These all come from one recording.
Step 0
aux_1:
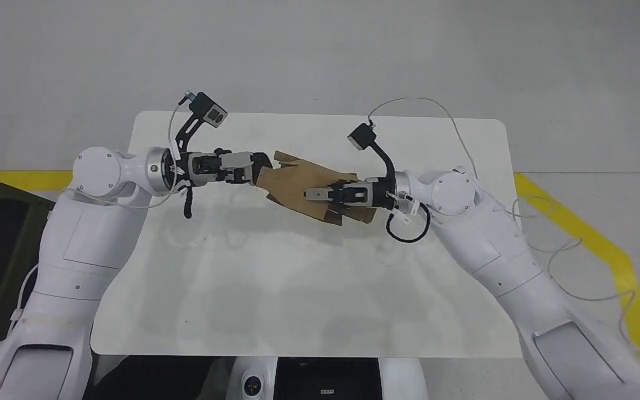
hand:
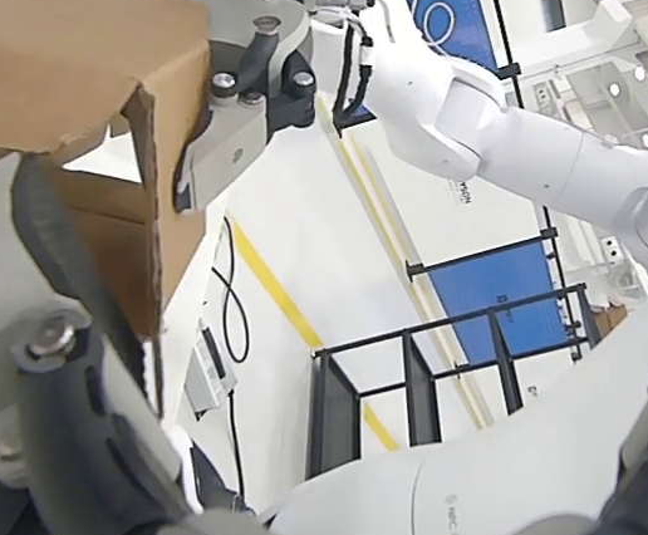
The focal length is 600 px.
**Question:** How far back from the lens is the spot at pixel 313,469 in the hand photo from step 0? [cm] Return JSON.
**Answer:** {"result_cm": 216.3}

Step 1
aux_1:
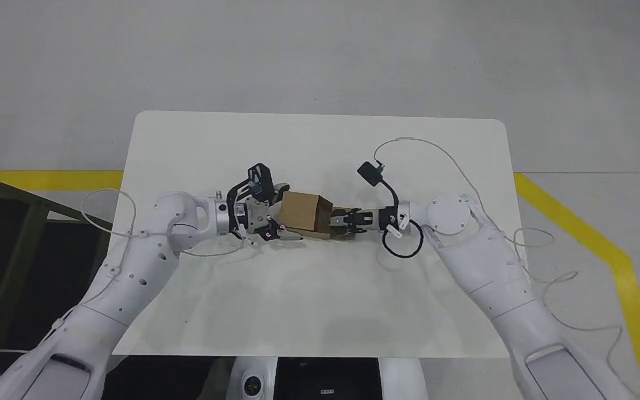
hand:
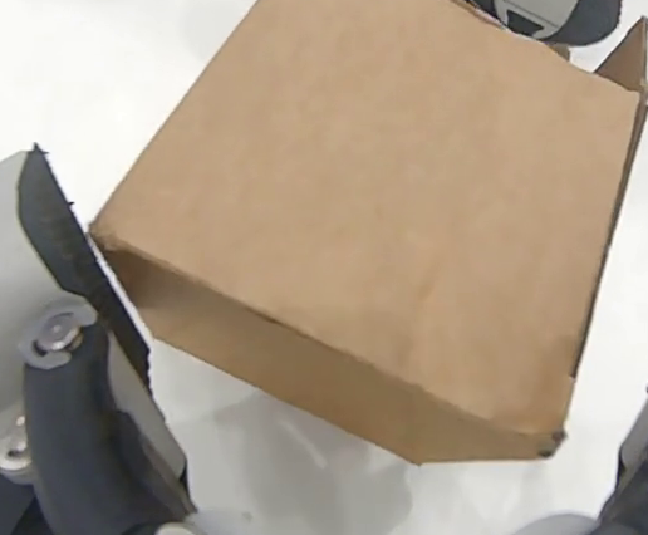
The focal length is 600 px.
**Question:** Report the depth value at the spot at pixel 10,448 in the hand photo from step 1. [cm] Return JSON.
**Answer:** {"result_cm": 8.5}

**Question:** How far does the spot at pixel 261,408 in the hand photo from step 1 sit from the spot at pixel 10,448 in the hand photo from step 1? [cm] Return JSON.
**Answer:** {"result_cm": 8.5}

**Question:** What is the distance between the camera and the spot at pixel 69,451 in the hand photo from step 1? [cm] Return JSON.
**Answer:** {"result_cm": 7.5}

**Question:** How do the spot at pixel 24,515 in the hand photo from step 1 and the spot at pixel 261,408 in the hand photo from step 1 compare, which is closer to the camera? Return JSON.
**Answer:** {"result": "spot at pixel 24,515 in the hand photo from step 1"}

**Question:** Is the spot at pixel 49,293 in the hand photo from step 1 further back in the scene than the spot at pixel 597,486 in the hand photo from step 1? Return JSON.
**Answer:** {"result": false}

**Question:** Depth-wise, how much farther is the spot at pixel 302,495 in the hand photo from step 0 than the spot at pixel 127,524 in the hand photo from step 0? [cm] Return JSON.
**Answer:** {"result_cm": 61.7}

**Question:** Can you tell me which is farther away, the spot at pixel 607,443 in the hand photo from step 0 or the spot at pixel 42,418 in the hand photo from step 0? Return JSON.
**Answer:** {"result": "spot at pixel 607,443 in the hand photo from step 0"}

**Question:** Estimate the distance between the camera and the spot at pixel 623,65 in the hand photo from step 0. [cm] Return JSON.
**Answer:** {"result_cm": 508.4}

